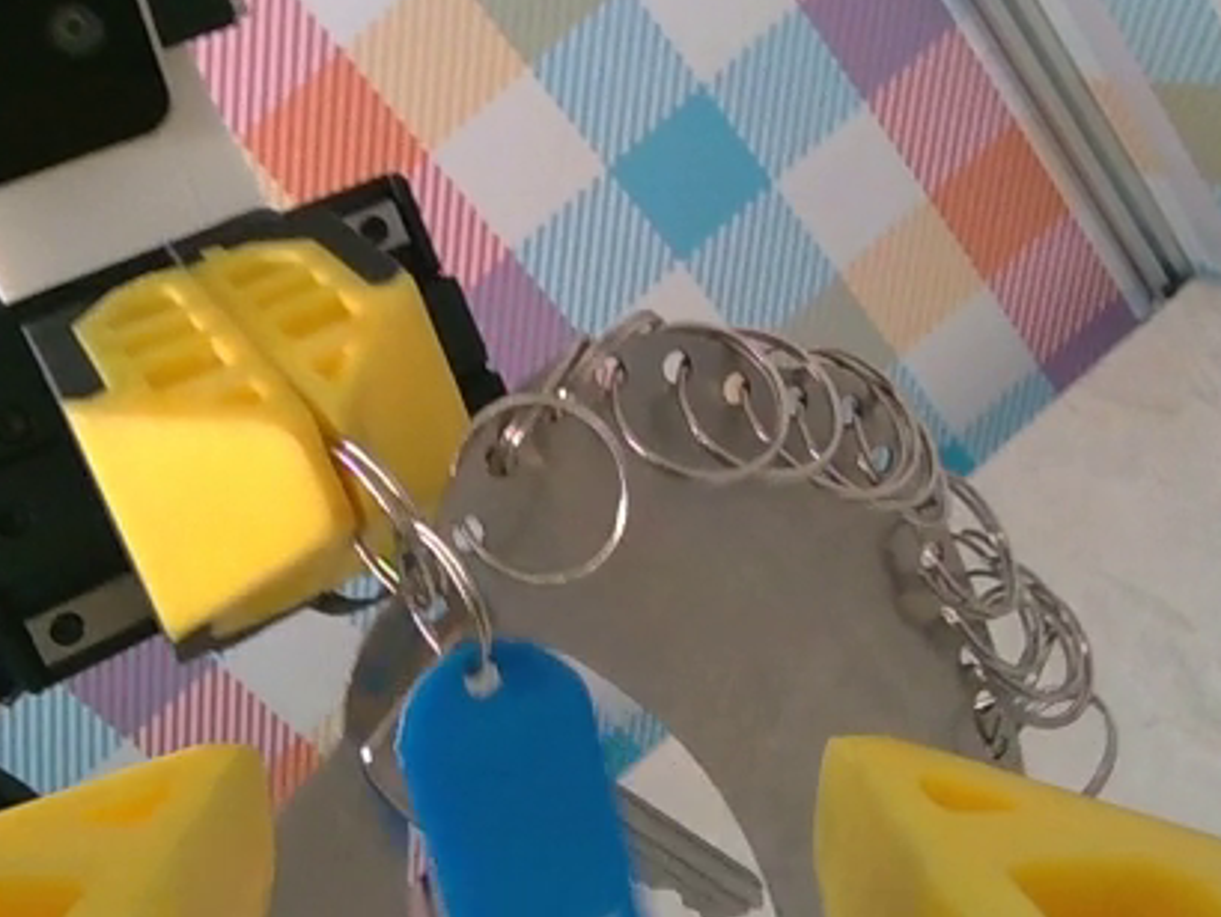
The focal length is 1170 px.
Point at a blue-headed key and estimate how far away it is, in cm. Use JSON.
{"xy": [519, 838], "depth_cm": 13.2}
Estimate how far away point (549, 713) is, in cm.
13.1
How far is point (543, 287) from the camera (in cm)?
81.4
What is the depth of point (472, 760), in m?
0.129
